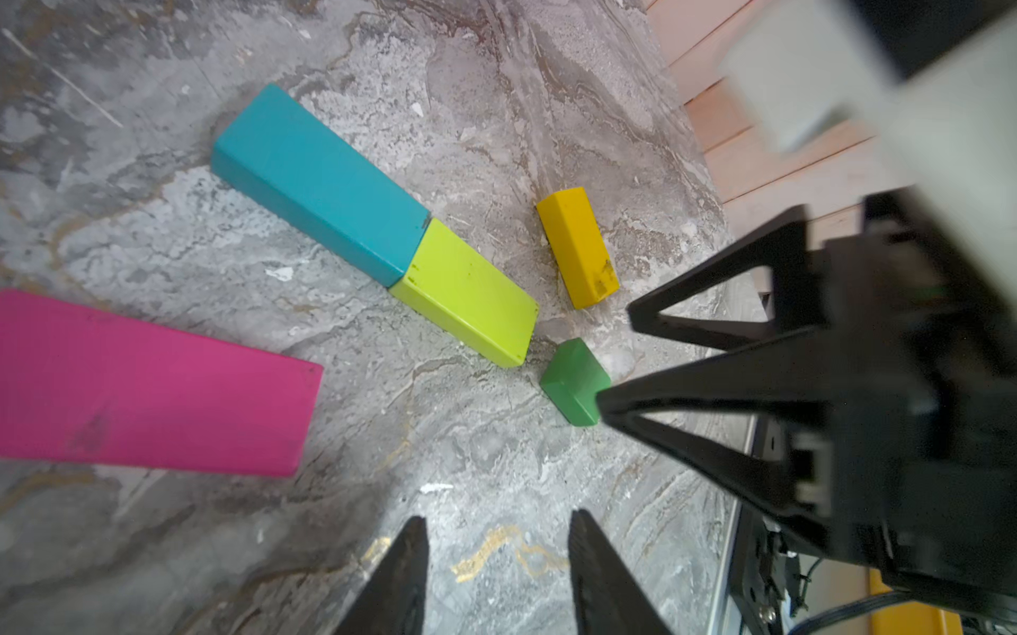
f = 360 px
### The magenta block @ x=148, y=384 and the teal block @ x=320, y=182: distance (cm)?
6.6 centimetres.

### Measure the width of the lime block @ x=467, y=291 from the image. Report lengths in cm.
3.1 centimetres.

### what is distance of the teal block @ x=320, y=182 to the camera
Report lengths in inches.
4.3 inches.

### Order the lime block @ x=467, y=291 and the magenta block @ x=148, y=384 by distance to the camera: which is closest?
The magenta block.

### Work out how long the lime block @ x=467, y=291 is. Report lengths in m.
0.058 metres.

